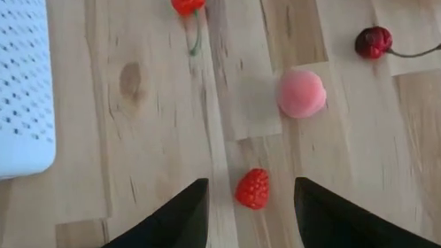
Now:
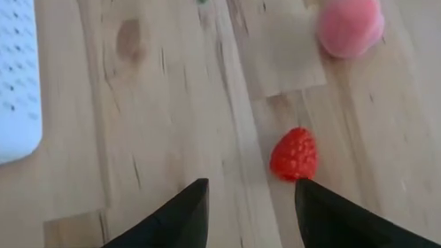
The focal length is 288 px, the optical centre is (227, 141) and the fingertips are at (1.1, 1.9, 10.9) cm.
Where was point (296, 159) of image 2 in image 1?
[253, 194]
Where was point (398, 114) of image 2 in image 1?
[330, 162]
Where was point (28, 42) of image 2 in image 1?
[46, 77]
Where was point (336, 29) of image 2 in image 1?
[289, 99]
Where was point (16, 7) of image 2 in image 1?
[38, 49]
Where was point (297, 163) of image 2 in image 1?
[253, 197]
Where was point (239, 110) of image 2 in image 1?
[215, 147]
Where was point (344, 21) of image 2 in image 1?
[295, 96]
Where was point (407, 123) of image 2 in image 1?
[336, 169]
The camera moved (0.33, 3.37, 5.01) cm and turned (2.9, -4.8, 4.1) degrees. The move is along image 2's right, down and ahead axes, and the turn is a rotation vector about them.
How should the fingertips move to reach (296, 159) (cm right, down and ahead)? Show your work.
Match in image 1: (253, 194)
Lens distortion: small
Without the rotation = (253, 194) rotated by (-2.9, 4.8, -4.1) degrees = (282, 207)
Disparity in y = 207 - 159 = 48 px
Pixels from centre = 207 - 141 = 66 px
Depth = (focal length * move down - pixels from centre * move ahead) / disparity = (288 * 3.37 - 66 * 5.01) / 48 = (970.56 - 330.66) / 48 = 639.9 / 48 = 13.3 cm
Right of the camera = (x - centre x) * depth / focal length = (296 - 227) * 13.3 / 288 = 3.2 cm
Down from the camera = (y - centre y) * depth / focal length = (159 - 141) * 13.3 / 288 = 0.8 cm
From the fingertips = (right, down, depth) - fingertips = (3.2, 0.8, 13.3) - (1.1, 1.9, 10.9) = (2.1, -1.1, 2.4) cm
Would the fingertips close on that exact spot? no
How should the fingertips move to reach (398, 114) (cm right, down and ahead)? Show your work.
Match in image 1: (330, 162)
Lens distortion: small
Without the rotation = (330, 162) rotated by (-2.9, 4.8, -4.1) degrees = (360, 169)
Disparity in y = 169 - 114 = 55 px
Pixels from centre = 169 - 141 = 28 px
Depth = (focal length * move down - pixels from centre * move ahead) / disparity = (288 * 3.37 - 28 * 5.01) / 55 = (970.56 - 140.28) / 55 = 830.28 / 55 = 15.1 cm
Right of the camera = (x - centre x) * depth / focal length = (398 - 227) * 15.1 / 288 = 9.0 cm
Down from the camera = (y - centre y) * depth / focal length = (114 - 141) * 15.1 / 288 = -1.4 cm
From the fingertips = (right, down, depth) - fingertips = (9.0, -1.4, 15.1) - (1.1, 1.9, 10.9) = (7.9, -3.3, 4.2) cm
Would the fingertips close on that exact spot? no
